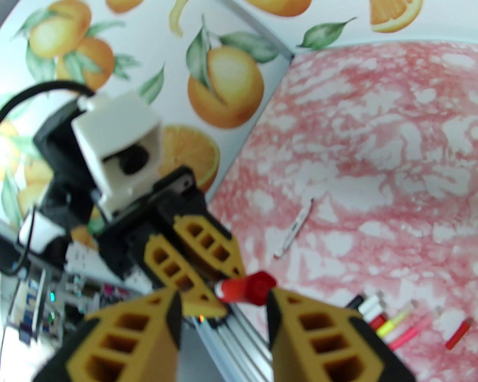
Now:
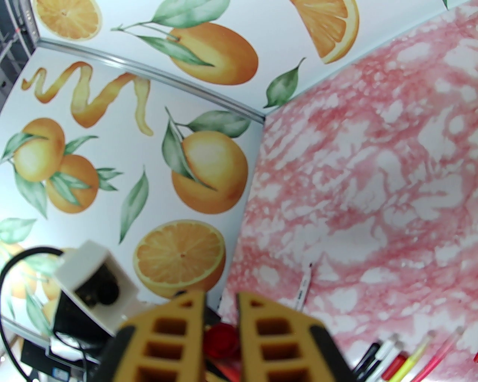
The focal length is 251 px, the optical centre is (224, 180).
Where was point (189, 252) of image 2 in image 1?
[183, 159]
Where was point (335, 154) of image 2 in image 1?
[360, 108]
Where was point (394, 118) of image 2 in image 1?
[425, 101]
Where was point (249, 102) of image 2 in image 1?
[284, 36]
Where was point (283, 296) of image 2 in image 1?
[273, 224]
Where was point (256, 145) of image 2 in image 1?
[278, 77]
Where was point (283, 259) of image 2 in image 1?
[283, 188]
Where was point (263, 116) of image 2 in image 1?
[293, 54]
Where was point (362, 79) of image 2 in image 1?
[405, 58]
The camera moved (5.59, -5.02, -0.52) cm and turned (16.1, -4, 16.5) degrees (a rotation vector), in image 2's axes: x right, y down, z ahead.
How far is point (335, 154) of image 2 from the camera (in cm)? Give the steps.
Same point in image 1: (360, 108)
Lens distortion: too large to triangulate
Estimated depth ≈ 45.8 cm
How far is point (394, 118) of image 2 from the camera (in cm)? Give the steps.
Same point in image 1: (425, 101)
Lens distortion: too large to triangulate
Estimated depth ≈ 33.1 cm
